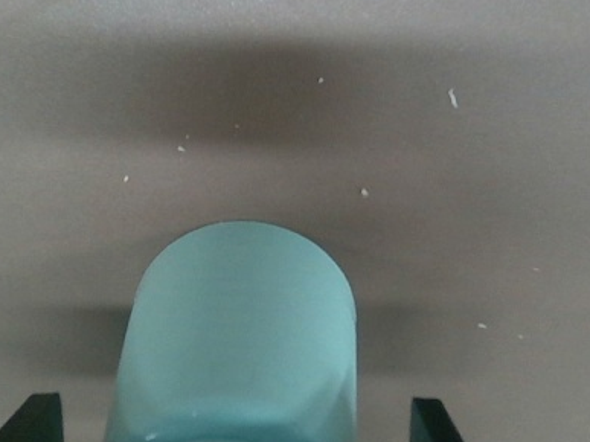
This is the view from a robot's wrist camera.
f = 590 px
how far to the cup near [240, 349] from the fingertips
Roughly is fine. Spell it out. thirty-seven millimetres
